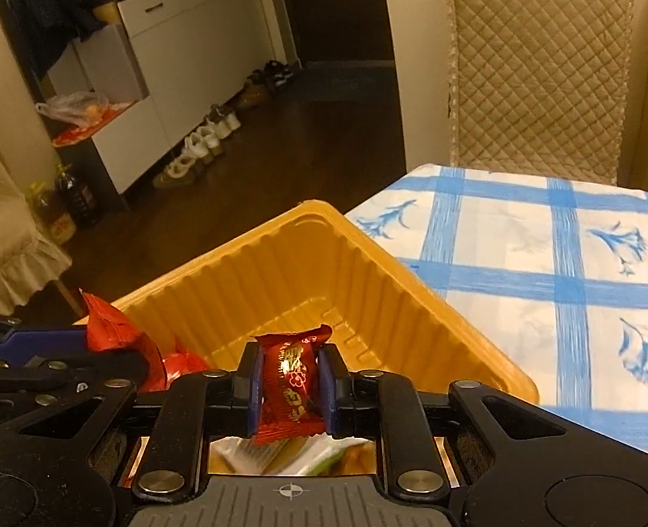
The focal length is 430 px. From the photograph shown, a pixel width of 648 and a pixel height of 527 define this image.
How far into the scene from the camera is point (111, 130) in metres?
1.73

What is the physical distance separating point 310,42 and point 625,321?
3.03 m

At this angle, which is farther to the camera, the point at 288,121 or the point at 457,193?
the point at 288,121

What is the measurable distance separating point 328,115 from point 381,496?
2.42 metres

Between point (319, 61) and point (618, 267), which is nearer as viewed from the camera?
point (618, 267)

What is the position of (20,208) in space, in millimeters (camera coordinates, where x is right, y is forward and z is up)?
(-1090, 1309, 193)

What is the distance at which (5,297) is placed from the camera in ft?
3.96

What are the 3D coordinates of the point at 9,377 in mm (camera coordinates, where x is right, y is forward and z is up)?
(-94, 106, -36)

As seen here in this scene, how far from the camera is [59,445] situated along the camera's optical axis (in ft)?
0.19

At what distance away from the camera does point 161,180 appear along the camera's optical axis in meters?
1.99

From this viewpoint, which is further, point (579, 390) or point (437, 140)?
point (437, 140)

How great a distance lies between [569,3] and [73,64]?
2050mm

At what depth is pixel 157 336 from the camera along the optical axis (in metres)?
0.29

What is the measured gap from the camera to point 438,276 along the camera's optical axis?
1.118 ft

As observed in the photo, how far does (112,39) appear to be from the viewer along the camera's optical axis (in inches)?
65.07

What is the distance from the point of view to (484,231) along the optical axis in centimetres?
36.7

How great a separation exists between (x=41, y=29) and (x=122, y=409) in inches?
80.33

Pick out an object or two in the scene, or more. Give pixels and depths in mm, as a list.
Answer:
- blue-checked cloth (586, 277): 310 mm
